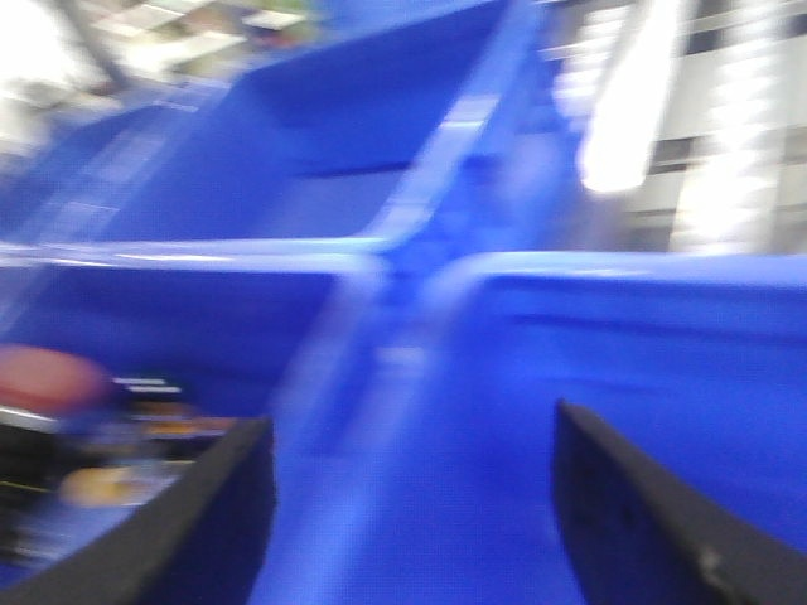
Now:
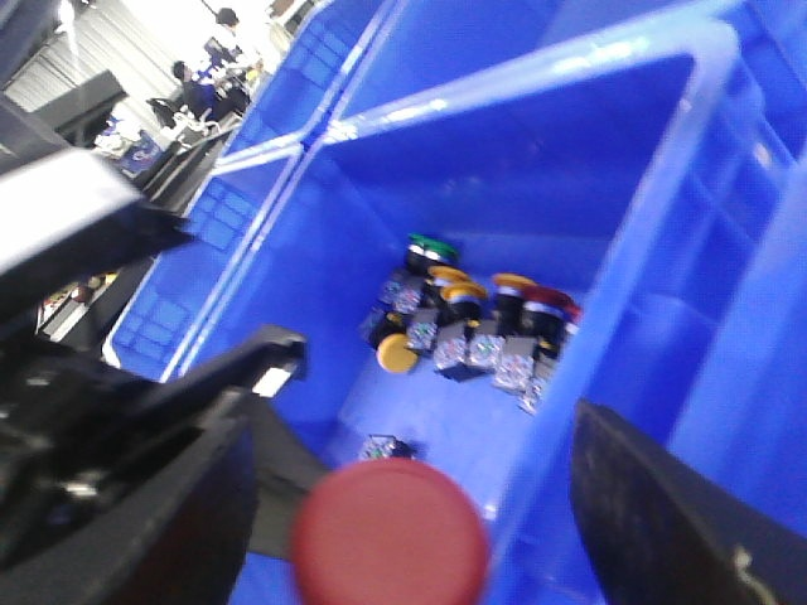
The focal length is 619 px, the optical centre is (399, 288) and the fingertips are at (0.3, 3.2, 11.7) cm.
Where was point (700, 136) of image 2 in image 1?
[351, 335]
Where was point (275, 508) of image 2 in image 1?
out of view
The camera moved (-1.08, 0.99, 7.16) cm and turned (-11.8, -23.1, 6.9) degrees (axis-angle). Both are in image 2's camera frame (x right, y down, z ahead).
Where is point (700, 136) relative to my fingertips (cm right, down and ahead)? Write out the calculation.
Same point in image 1: (351, 335)
Lens distortion: small
Corrected for the turn = (351, 335) rotated by (11.8, 23.1, -6.9) degrees = (607, 194)
Shift in x = 607 - 700 = -93 px
Pixels from centre = 607 - 399 = 208 px
Depth = (focal length * move right - pixels from centre * move ahead) / shift = (619 * (-1.08) - 208 * 7.16) / (-93) = (-668.52 - 1489.28) / (-93) = -2157.8 / (-93) = 23.2 cm
Right of the camera ≈ 11.1 cm
Down from the camera ≈ -5.6 cm
Offset = (right, down, depth) - fingertips = (11.1, -5.6, 23.2) - (0.3, 3.2, 11.7) = (10.8, -8.8, 11.5) cm
If I closed now, would that point be between the fingertips? no
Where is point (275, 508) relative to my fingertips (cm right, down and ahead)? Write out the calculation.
Same point in image 1: out of view, so can't triangulate
Depth by eye ≈ 17.5 cm
Right of the camera = (x - centre x) * depth / focal length = (275 - 399) * 17.5 / 619 = -3.5 cm
Down from the camera = (y - centre y) * depth / focal length = (508 - 288) * 17.5 / 619 = 6.2 cm
Offset = (right, down, depth) - fingertips = (-3.5, 6.2, 17.5) - (0.3, 3.2, 11.7) = (-3.8, 3.0, 5.8) cm
If I closed now, would that point be between the fingertips? no
